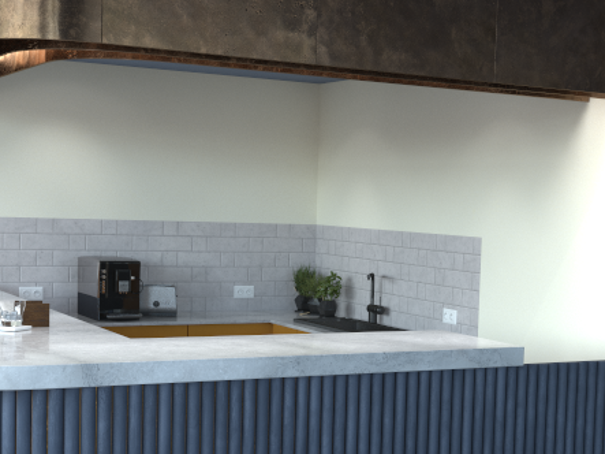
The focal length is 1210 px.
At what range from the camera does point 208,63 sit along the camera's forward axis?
16.5ft

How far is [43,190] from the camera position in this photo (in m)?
7.78

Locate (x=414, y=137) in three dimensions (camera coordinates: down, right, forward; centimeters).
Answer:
(-54, 68, 738)

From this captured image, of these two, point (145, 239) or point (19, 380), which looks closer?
point (19, 380)

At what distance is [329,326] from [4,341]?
2.87m

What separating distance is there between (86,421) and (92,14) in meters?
1.42

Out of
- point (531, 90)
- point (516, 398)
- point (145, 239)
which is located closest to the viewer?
point (516, 398)

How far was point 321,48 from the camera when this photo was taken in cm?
479

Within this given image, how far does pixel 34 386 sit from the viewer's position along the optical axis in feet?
13.5

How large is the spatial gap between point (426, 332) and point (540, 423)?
68cm

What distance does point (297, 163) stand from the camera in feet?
27.9

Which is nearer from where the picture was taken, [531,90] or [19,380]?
[19,380]

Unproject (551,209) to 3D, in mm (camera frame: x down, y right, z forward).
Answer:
(-90, 1269, 6119)

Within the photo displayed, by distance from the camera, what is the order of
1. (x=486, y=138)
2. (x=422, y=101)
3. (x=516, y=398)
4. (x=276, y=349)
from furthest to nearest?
(x=422, y=101) → (x=486, y=138) → (x=516, y=398) → (x=276, y=349)

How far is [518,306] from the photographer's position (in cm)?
636

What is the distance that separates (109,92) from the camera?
26.1 feet

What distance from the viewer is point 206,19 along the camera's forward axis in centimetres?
459

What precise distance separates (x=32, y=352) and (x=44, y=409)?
0.99ft

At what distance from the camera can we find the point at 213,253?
27.1 feet

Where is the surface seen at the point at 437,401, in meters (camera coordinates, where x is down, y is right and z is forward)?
(0.70, 0.54, 4.81)

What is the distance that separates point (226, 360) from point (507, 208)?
2.56 meters

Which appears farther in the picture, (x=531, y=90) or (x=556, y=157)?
(x=556, y=157)

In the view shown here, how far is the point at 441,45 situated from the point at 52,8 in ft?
5.15
